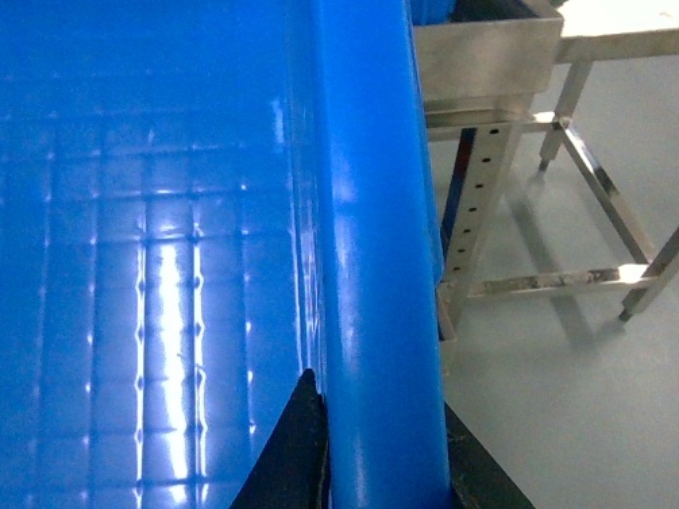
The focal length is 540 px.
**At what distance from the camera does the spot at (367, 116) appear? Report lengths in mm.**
84

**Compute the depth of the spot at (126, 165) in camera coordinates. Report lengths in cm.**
24.5

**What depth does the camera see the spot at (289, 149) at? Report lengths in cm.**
24.7

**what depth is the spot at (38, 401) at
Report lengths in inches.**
8.4

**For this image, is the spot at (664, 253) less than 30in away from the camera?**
no

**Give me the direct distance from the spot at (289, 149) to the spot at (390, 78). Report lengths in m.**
0.166

